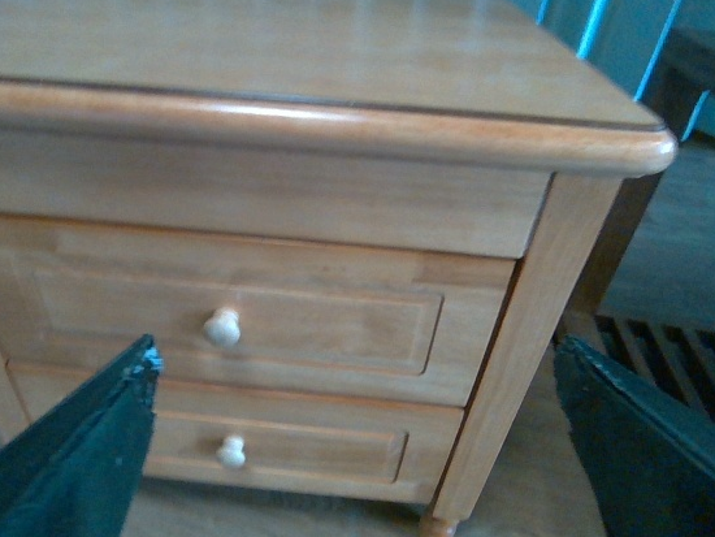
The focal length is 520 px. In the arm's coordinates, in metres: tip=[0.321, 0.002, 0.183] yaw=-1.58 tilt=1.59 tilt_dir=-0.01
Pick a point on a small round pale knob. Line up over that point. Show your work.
Small round pale knob: at (221, 328)
Spot straight below the gripper: (341, 412)
Gap right in the image ≈ -0.062 m
Gap up in the image ≈ 0.195 m
Image right, in the arm's axes = (cos(yaw), sin(yaw)) = (cos(-1.58), sin(-1.58)) = (-0.009, -1.000)
Image up, in the arm's axes = (-sin(yaw), cos(yaw)) = (1.000, -0.009)
Move = gap right × image right + gap up × image up = -0.062 × (-0.009, -1.000) + 0.195 × (1.000, -0.009) = (0.196, 0.060) m
Goal = tip + move = (0.321, 0.002) + (0.196, 0.060) = (0.517, 0.062) m
Length of the move = √(0.196² + 0.060²) = 0.205 m
Lined up already (within 0.02 m)? 0.205 ≥ 0.02, so no
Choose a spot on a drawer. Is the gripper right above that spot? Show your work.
Drawer: at (360, 321)
Spot straight below the gripper: (341, 412)
Gap right in the image ≈ 0.032 m
Gap up in the image ≈ 0.204 m
Image right, in the arm's axes = (cos(yaw), sin(yaw)) = (cos(-1.58), sin(-1.58)) = (-0.009, -1.000)
Image up, in the arm's axes = (-sin(yaw), cos(yaw)) = (1.000, -0.009)
Move = gap right × image right + gap up × image up = 0.032 × (-0.009, -1.000) + 0.204 × (1.000, -0.009) = (0.204, -0.034) m
Goal = tip + move = (0.321, 0.002) + (0.204, -0.034) = (0.525, -0.032) m
Length of the move = √(0.204² + (-0.034)²) = 0.207 m
Lined up (within 0.02 m)? 0.207 ≥ 0.02, so no
